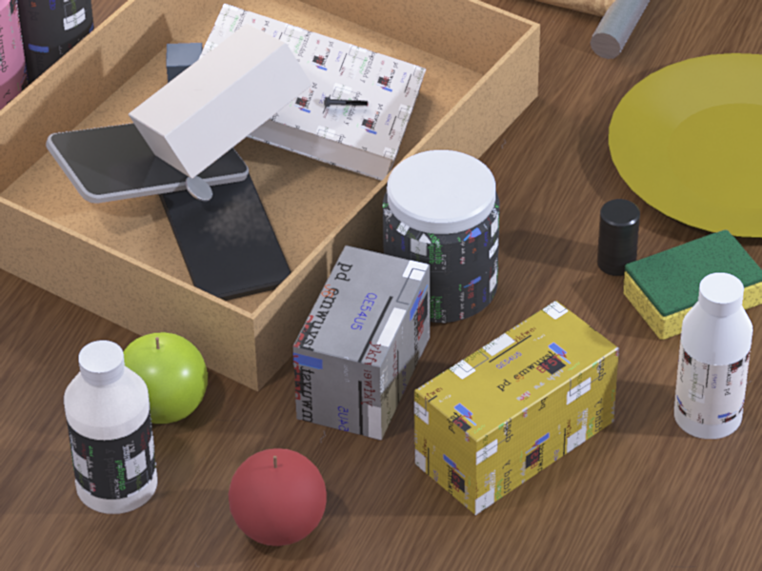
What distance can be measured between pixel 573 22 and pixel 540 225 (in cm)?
25.7

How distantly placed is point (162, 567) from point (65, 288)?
0.28 m

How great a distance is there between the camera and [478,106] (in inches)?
81.62

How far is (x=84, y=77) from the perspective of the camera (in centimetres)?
212.4

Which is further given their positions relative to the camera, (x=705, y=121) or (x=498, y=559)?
(x=705, y=121)

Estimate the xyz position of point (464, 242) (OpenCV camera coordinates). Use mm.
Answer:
(61, -32, 1917)

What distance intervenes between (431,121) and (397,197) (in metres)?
0.23

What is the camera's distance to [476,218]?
1.91 metres

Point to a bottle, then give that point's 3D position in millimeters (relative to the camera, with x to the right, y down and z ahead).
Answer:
(110, 432), at (-185, 100, 1788)

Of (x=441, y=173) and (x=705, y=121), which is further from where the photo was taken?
(x=705, y=121)

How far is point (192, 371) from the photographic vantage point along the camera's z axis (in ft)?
6.16

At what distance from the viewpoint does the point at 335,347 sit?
72.98 inches

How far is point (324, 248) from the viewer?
1.93m

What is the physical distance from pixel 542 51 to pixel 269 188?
0.28m

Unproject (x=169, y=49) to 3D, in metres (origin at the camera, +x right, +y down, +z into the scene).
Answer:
(-0.175, -0.195, 2.166)

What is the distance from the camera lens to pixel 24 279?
201.8 centimetres

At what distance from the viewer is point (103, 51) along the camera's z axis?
213.4 centimetres

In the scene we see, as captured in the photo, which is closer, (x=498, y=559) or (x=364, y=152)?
(x=498, y=559)
